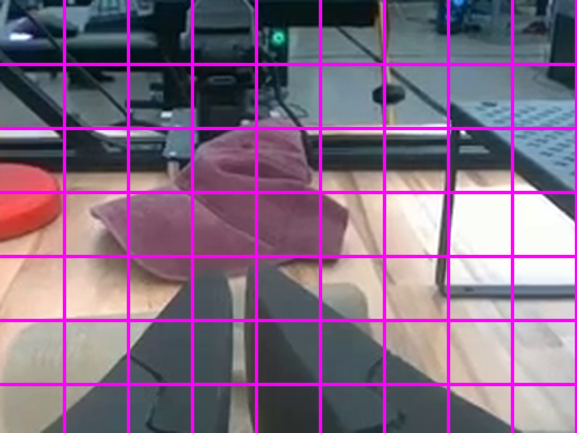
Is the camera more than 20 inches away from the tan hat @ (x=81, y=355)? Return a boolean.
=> False
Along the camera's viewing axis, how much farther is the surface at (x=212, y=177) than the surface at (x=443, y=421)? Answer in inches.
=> 19.4 inches.
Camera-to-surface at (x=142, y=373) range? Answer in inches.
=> 2.7 inches.
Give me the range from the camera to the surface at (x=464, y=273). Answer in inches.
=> 22.1 inches.
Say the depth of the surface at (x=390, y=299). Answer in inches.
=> 20.5 inches.
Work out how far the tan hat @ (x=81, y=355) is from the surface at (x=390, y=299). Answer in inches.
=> 9.5 inches.
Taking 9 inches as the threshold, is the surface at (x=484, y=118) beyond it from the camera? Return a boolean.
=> True
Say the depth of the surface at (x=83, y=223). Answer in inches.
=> 24.4 inches.
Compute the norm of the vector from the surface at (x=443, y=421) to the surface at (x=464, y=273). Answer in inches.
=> 20.1 inches.
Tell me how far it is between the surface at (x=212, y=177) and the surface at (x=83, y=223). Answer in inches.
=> 5.6 inches.
